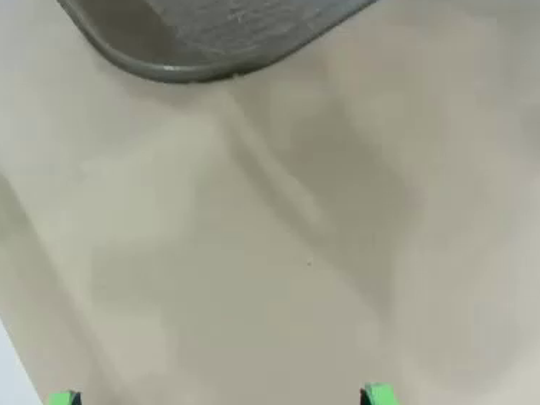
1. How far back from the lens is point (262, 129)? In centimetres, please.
The camera is 28 cm from point (262, 129).
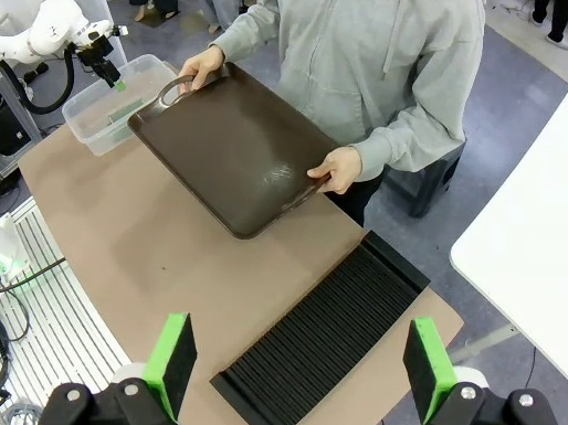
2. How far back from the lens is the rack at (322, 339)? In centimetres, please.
The camera is 79 cm from the rack at (322, 339).
